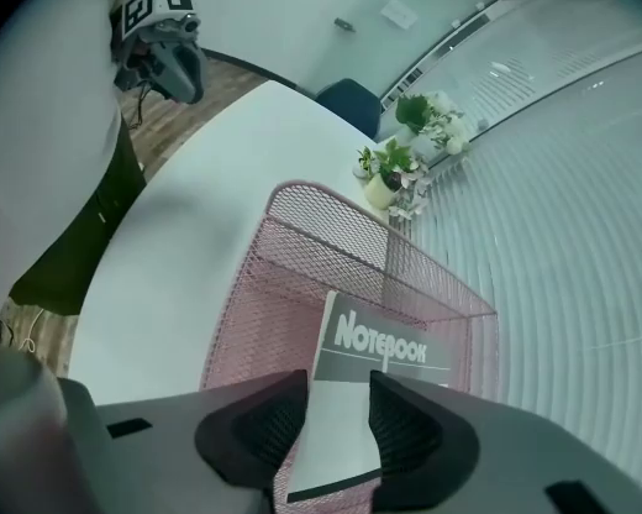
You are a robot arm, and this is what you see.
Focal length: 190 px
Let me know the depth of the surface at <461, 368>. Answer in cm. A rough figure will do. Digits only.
20
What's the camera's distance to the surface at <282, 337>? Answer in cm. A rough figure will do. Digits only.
25
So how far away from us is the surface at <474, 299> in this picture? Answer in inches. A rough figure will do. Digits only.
7
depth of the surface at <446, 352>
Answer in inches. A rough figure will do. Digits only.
7
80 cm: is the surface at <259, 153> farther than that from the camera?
No
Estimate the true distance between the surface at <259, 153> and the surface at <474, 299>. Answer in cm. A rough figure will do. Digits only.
53
